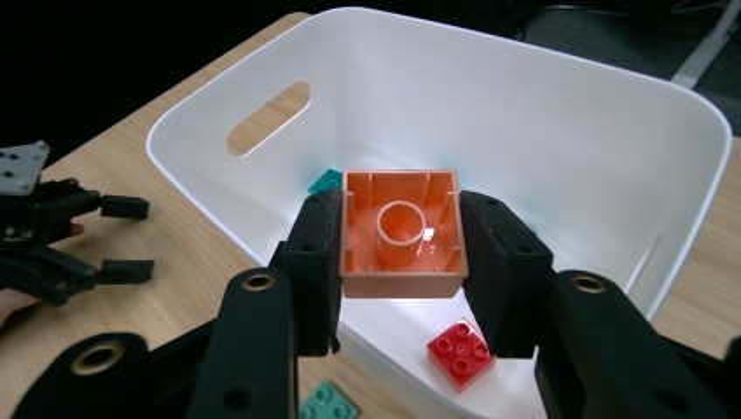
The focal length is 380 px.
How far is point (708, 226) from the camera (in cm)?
28.6
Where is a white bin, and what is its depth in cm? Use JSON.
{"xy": [610, 96], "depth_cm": 19.6}
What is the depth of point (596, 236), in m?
0.26
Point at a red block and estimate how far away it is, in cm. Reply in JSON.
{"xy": [462, 351], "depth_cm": 24.0}
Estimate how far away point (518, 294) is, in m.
0.07
